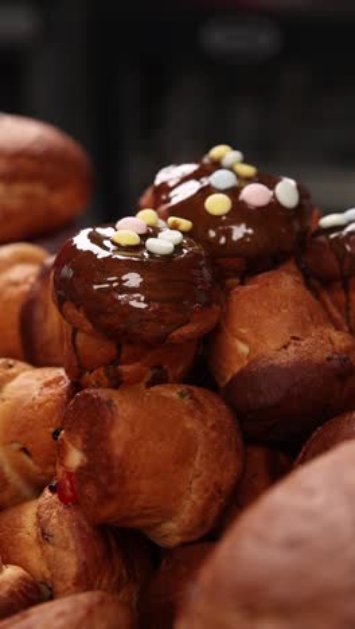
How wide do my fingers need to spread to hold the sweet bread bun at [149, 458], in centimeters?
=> 8.8 cm
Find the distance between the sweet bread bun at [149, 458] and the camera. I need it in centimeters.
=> 69.5 cm
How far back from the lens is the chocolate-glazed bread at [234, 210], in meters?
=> 0.765 m
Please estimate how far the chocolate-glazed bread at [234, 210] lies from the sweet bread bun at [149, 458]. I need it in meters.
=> 0.149 m
